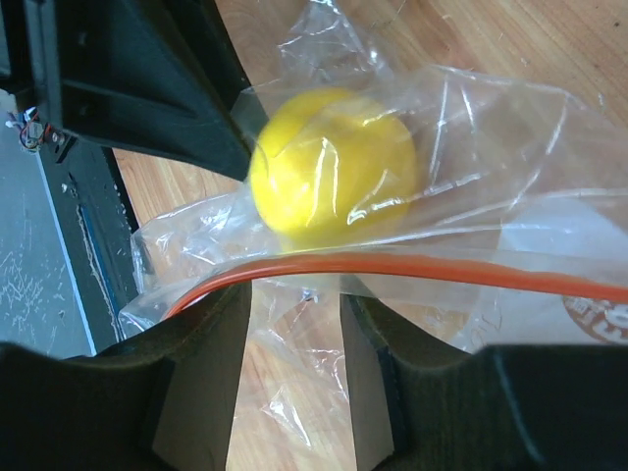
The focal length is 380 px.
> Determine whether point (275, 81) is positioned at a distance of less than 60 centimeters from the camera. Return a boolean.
True
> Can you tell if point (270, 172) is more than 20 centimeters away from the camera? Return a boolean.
False
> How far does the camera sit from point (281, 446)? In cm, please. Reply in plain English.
In camera coordinates, point (281, 446) has a depth of 24.1 centimeters.
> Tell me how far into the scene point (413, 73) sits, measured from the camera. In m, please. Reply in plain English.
In camera coordinates, point (413, 73) has a depth of 0.185 meters.
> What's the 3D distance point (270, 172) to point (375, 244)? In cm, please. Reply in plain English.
The distance of point (270, 172) from point (375, 244) is about 5.2 centimeters.
